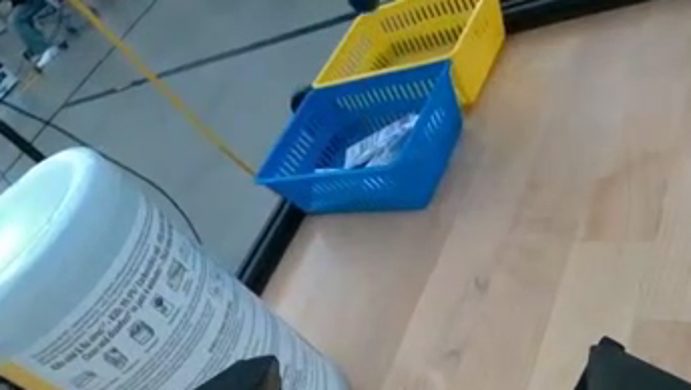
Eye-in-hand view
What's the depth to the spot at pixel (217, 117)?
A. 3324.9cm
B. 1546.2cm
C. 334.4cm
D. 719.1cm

C

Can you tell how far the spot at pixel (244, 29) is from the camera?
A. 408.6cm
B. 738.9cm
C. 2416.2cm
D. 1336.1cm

A

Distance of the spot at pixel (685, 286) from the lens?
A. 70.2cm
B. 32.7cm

B

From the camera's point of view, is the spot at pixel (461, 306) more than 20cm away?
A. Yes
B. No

A

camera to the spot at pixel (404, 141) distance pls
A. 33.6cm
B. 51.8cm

B

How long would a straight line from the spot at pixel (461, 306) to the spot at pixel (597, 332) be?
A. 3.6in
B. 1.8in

A

